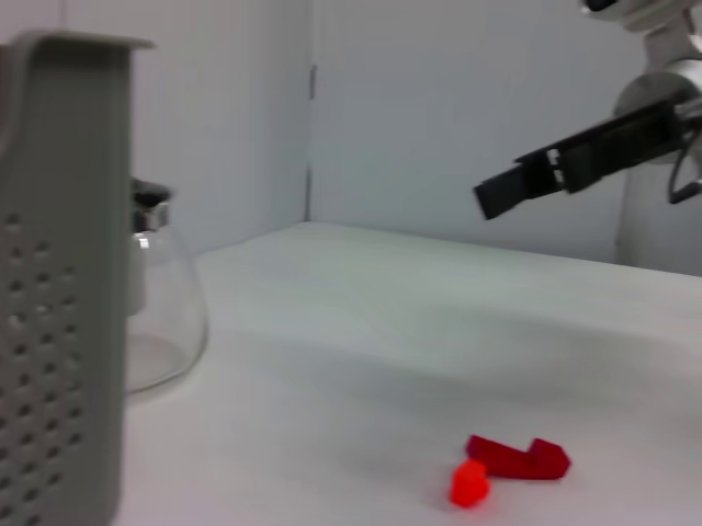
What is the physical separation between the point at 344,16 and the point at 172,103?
11.70 inches

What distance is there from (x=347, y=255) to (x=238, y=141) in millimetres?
174

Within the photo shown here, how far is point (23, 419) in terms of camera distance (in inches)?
8.19

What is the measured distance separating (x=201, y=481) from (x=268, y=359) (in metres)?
0.146

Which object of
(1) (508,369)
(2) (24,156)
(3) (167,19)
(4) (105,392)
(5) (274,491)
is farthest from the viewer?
(3) (167,19)

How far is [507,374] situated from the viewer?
450mm

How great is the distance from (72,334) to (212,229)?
0.505m

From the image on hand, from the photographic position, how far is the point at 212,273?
0.651 meters

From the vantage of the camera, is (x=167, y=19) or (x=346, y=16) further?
(x=346, y=16)

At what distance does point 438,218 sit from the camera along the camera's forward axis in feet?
2.766

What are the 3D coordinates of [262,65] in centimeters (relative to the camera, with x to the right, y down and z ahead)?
(-9.2, -23.0, 75.9)

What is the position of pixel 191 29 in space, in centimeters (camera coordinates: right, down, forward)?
(-14.7, -23.0, 64.5)

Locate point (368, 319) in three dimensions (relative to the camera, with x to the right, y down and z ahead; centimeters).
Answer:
(1.9, 4.2, 54.2)

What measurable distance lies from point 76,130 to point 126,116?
28mm

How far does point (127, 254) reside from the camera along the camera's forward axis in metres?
0.247

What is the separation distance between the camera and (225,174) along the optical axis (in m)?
0.727

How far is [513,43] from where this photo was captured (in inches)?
30.22

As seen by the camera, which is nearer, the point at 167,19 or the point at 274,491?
the point at 274,491

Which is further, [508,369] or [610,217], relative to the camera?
[610,217]

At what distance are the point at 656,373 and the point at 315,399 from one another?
23.8 cm

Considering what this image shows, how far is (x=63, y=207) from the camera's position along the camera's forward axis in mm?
209

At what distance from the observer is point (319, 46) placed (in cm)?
85.1

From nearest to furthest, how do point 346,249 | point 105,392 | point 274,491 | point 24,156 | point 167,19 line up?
1. point 24,156
2. point 105,392
3. point 274,491
4. point 167,19
5. point 346,249
